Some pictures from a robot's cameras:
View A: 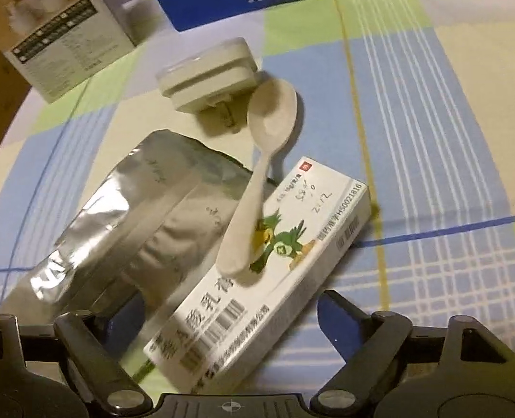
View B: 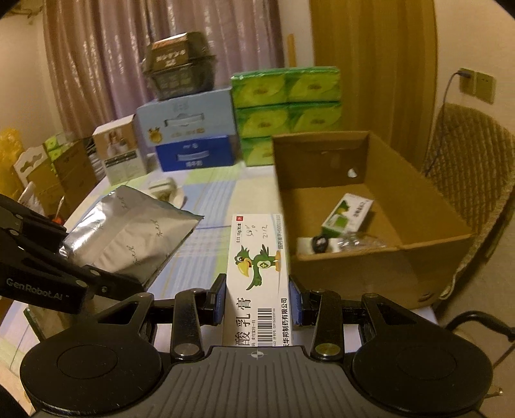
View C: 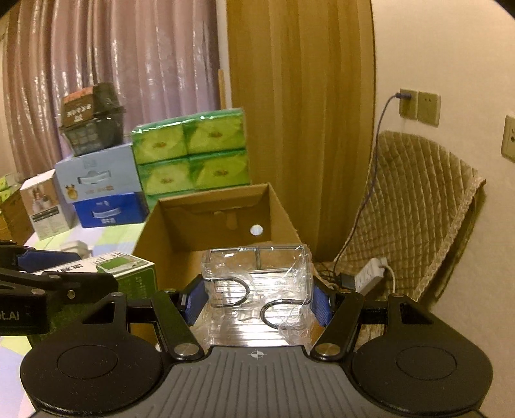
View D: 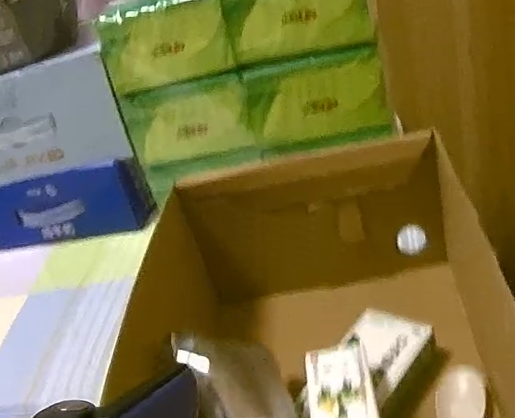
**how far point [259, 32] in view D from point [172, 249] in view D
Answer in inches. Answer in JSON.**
{"answer_in": 8.5}

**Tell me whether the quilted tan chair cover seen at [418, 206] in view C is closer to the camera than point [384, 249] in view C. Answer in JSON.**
{"answer": true}

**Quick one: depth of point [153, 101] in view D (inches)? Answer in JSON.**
{"answer_in": 22.6}

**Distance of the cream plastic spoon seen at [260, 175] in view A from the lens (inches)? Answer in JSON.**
{"answer_in": 7.2}

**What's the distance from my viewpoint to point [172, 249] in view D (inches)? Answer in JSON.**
{"answer_in": 17.0}

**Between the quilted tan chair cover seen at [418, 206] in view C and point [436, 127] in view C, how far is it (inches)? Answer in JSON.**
{"answer_in": 8.6}

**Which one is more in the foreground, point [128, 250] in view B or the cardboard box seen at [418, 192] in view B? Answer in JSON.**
{"answer": "point [128, 250] in view B"}

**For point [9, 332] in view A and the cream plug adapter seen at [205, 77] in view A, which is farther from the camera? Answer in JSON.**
{"answer": "cream plug adapter seen at [205, 77] in view A"}

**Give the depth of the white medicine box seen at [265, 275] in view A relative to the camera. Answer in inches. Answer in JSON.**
{"answer_in": 5.9}

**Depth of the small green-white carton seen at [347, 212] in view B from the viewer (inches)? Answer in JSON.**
{"answer_in": 15.2}

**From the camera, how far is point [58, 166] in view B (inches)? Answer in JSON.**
{"answer_in": 36.1}

